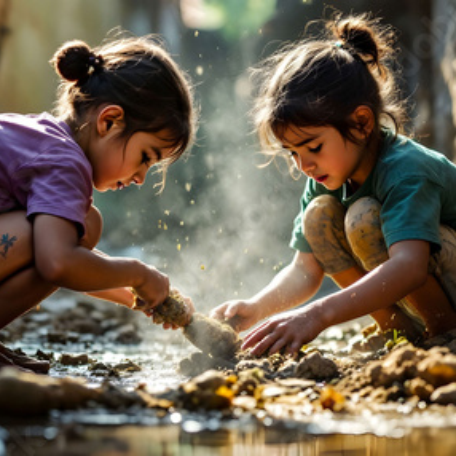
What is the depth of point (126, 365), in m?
4.38
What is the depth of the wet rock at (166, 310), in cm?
427.4
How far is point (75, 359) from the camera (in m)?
4.42
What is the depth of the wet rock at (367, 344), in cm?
448.0
